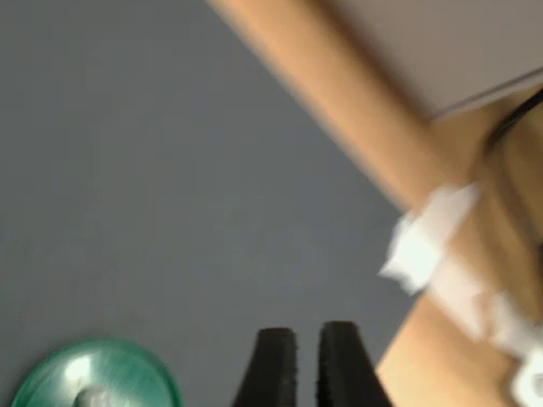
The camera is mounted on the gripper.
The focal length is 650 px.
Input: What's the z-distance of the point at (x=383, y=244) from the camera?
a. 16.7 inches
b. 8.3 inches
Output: a
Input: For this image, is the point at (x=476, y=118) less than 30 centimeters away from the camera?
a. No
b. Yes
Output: a
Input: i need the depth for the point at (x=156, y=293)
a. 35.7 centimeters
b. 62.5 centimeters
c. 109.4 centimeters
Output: a
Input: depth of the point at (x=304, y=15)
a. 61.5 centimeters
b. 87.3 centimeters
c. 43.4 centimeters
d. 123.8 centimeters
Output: c
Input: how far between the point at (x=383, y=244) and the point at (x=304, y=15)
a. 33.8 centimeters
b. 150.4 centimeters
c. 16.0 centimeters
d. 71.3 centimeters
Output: c
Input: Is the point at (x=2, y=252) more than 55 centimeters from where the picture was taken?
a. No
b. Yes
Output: a
